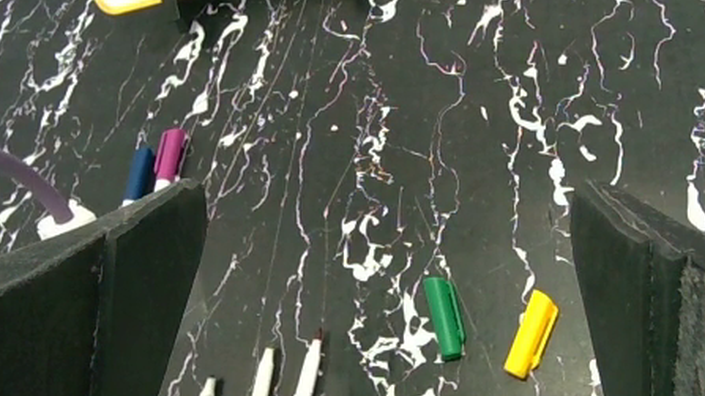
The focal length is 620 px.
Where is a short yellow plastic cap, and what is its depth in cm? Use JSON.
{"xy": [532, 333], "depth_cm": 30.1}
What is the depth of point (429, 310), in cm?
33.3
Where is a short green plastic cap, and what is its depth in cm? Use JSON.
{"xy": [443, 316], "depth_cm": 31.9}
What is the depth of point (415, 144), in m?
0.39
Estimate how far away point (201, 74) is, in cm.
48.5
